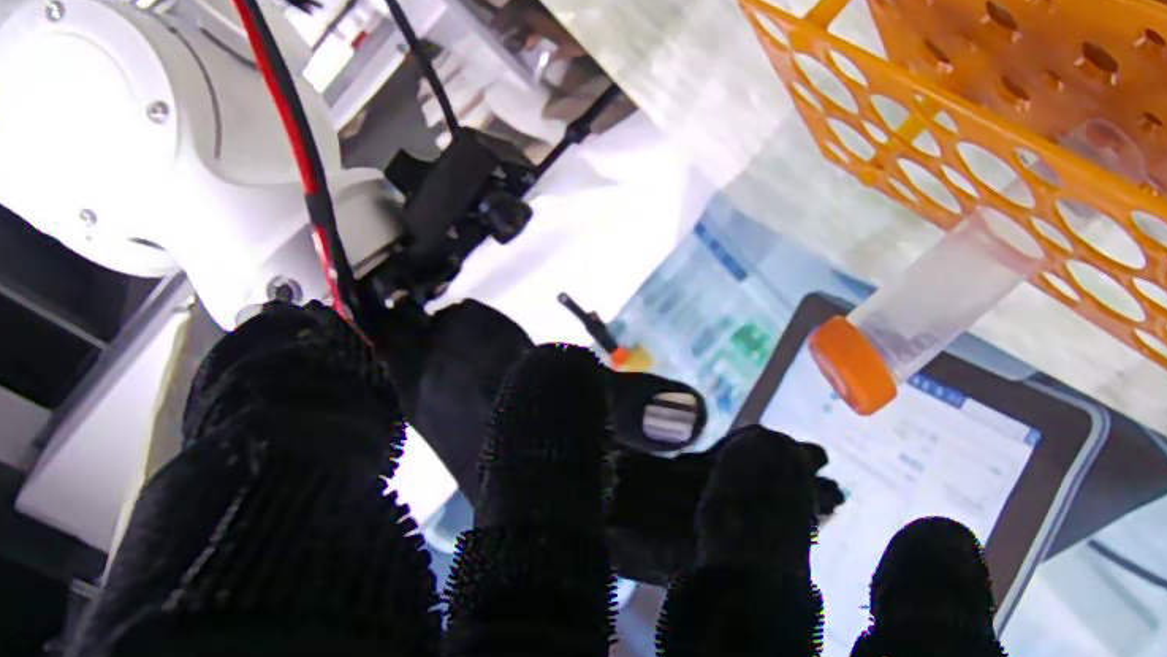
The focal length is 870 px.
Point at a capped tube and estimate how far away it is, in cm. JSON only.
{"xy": [906, 323], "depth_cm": 29.3}
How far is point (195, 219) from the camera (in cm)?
28.4
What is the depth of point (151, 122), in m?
0.272
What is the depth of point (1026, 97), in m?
0.306
